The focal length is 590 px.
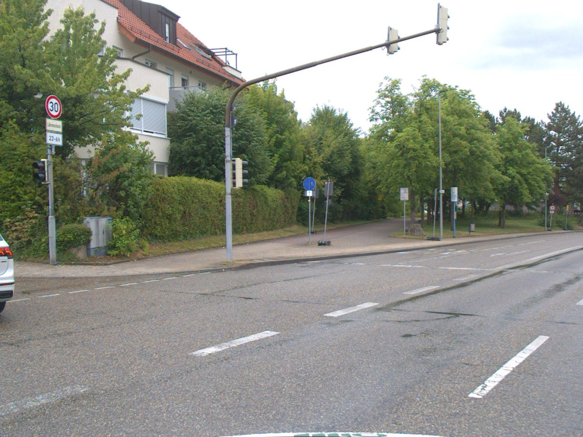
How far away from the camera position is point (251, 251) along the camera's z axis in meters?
22.3

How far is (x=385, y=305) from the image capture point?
9.89 m

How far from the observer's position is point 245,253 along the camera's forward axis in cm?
2145

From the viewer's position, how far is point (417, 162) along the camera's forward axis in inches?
1361

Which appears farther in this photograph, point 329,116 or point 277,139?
point 329,116

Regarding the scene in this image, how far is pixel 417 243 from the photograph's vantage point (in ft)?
103

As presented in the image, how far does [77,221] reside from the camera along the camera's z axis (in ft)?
57.2

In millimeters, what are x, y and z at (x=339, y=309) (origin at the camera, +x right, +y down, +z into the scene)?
(767, 1400, 9467)

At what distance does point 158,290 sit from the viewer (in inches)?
482

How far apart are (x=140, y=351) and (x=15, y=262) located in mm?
2930

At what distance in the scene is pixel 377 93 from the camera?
3815 cm

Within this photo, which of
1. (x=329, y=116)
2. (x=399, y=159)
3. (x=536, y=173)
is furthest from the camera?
(x=536, y=173)

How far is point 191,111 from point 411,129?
1331 centimetres

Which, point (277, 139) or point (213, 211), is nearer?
point (213, 211)

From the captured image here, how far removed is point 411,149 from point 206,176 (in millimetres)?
14170

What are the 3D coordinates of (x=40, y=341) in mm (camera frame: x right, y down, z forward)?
(-3140, 1475, 7496)

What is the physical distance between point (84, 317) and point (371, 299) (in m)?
4.86

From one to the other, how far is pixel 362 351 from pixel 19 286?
510 cm

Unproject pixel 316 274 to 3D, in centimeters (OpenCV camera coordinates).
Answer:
(65, 138, 1540)

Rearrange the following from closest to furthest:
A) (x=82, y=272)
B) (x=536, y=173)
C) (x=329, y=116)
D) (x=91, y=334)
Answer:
(x=91, y=334) < (x=82, y=272) < (x=329, y=116) < (x=536, y=173)

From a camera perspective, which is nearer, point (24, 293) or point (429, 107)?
point (24, 293)

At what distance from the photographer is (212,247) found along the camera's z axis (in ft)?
76.8

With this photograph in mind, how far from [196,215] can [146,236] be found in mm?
3844
